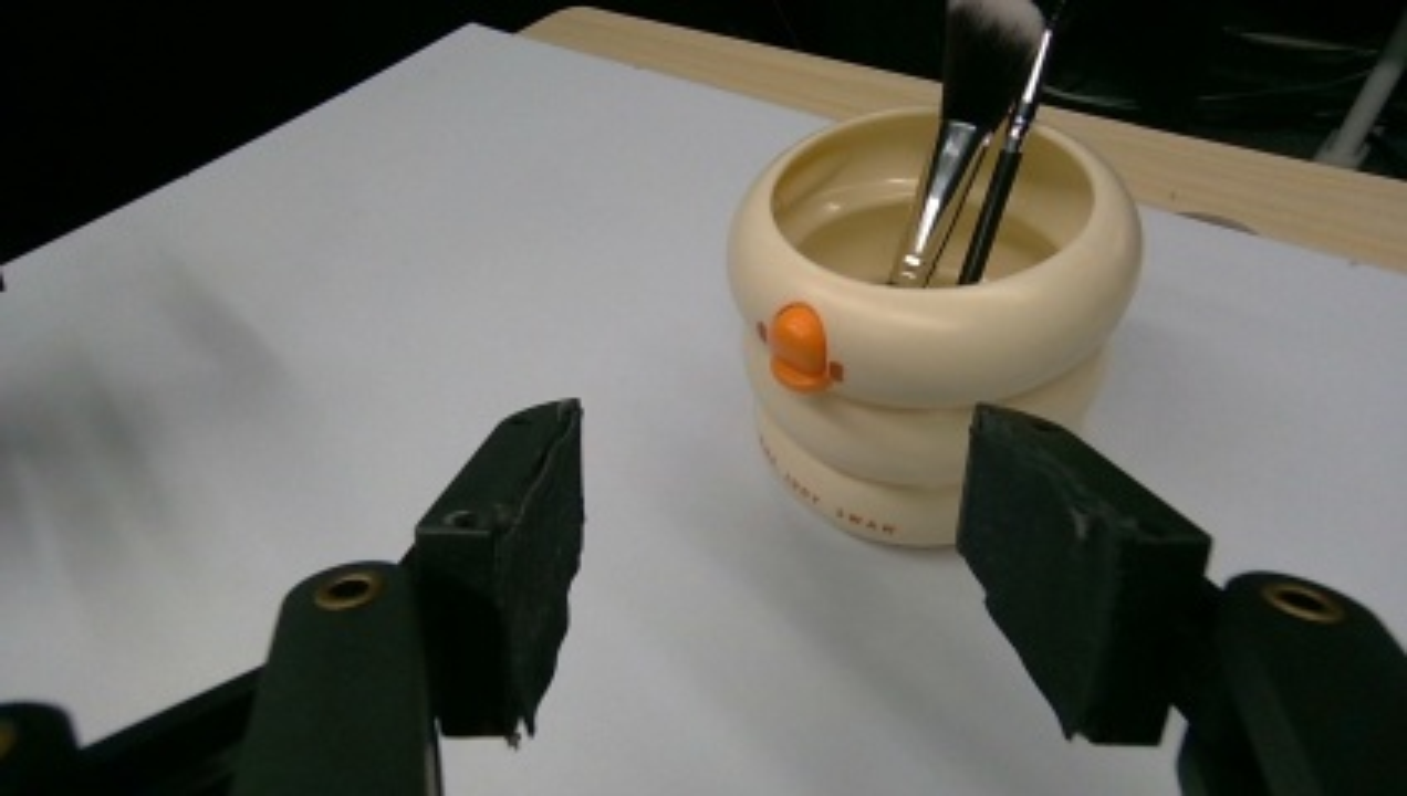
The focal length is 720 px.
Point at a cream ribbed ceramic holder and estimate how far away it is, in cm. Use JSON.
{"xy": [877, 356], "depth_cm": 16.1}
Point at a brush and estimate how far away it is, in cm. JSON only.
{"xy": [993, 74], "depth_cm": 18.4}
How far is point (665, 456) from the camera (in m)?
0.262
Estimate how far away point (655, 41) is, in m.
0.555
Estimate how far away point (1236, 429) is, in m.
0.229
